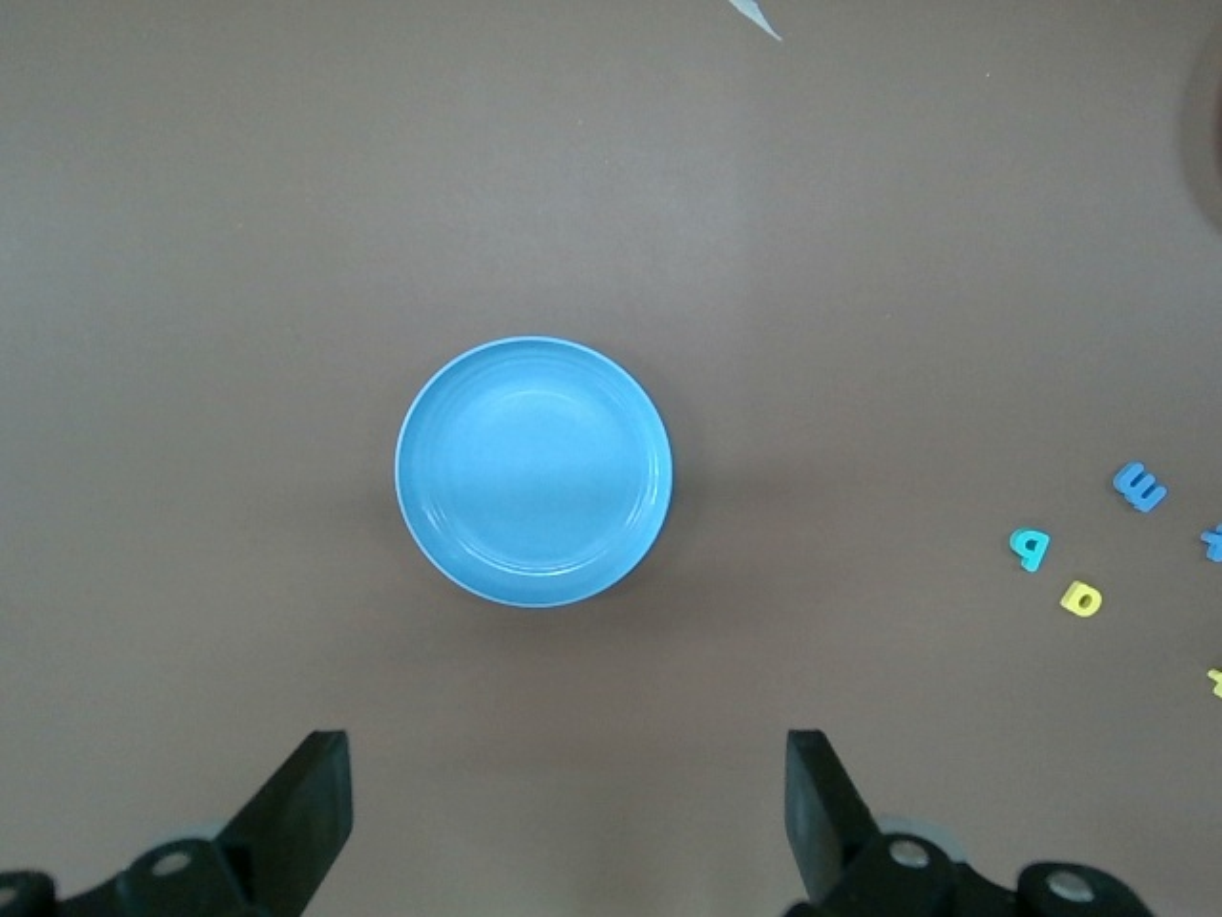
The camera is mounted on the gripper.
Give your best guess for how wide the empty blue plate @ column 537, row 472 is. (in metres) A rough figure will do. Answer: 0.20 m
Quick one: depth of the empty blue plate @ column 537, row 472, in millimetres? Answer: 547 mm
